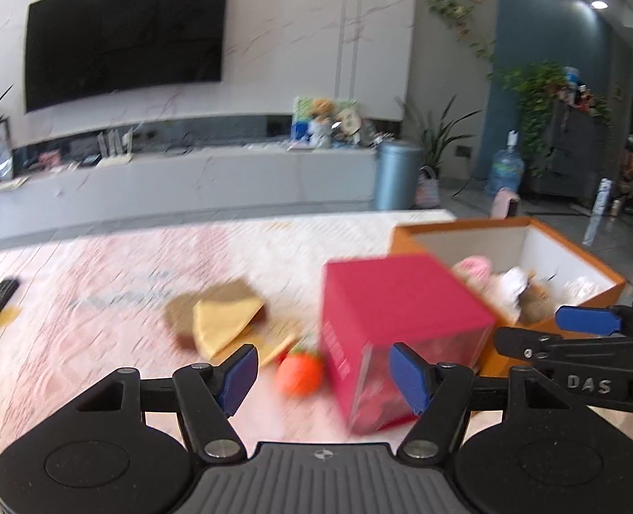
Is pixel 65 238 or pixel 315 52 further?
pixel 315 52

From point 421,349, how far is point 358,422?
0.088 metres

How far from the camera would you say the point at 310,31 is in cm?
166.5

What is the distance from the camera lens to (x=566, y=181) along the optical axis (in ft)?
7.893

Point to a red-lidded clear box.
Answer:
(394, 303)

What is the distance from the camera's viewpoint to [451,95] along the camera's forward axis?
6.876 feet

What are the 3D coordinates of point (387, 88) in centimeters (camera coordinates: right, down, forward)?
(45.4, -109.5, 196.2)

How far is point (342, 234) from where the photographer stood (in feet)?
2.079

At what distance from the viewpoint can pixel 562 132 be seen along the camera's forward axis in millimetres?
2122

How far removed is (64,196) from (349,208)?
5.390 feet

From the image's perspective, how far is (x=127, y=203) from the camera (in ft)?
5.283

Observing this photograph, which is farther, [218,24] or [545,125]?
[545,125]

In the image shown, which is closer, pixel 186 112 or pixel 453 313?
pixel 453 313

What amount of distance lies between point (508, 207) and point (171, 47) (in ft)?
6.796

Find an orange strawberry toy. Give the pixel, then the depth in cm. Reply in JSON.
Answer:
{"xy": [300, 373], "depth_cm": 29.3}

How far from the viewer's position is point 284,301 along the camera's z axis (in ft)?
1.445

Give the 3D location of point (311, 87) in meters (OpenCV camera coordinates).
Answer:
(-0.032, -1.015, 1.845)

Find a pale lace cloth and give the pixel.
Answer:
(95, 293)

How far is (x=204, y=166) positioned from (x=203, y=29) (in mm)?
767

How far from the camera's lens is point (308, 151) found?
5.922 ft
